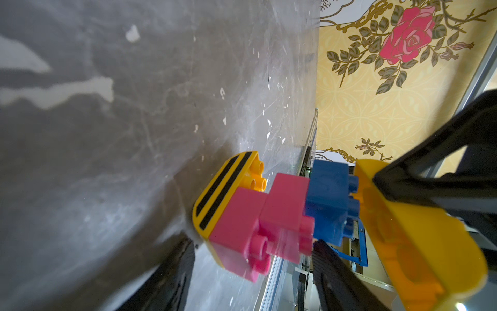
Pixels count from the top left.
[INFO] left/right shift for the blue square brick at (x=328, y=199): right 4 cm
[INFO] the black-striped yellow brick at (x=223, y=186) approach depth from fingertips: 2 cm
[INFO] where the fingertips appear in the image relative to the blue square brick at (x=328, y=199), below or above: below
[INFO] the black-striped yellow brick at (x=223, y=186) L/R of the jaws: left
